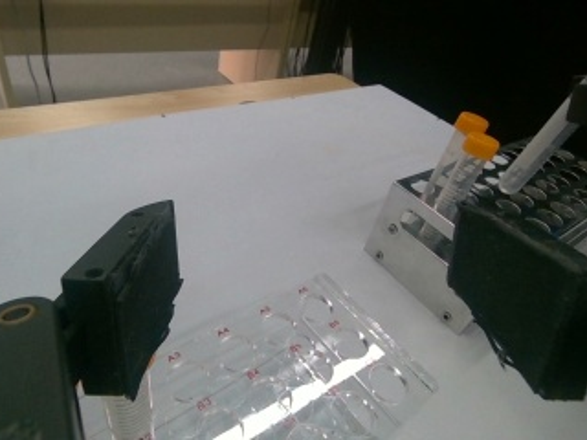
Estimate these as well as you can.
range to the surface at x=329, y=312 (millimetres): 198
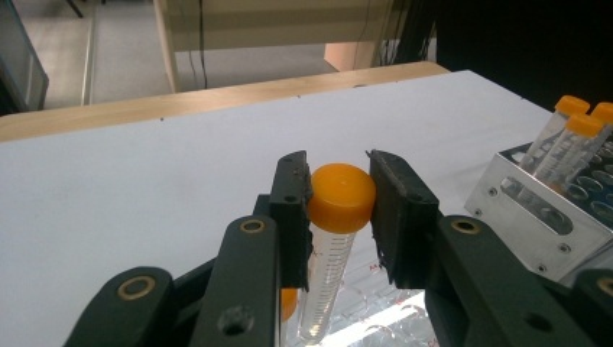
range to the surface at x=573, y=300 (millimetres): 60
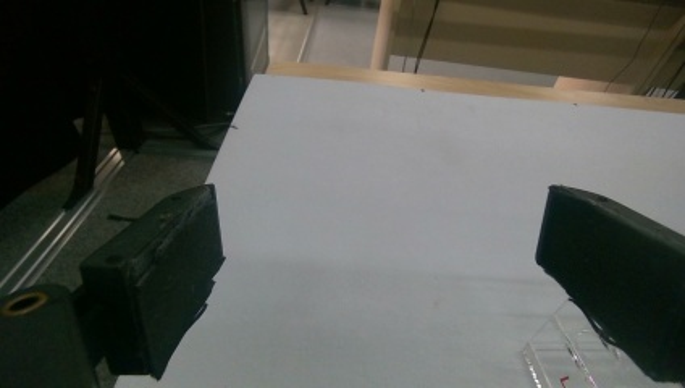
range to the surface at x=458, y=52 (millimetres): 1498
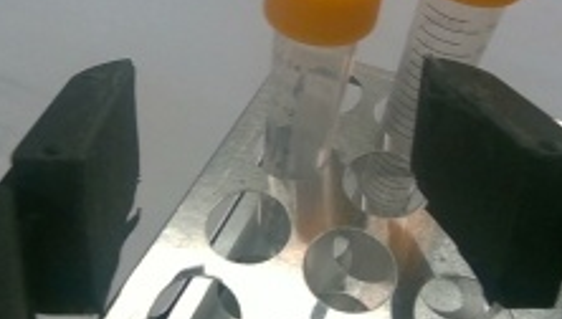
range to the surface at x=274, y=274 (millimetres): 114
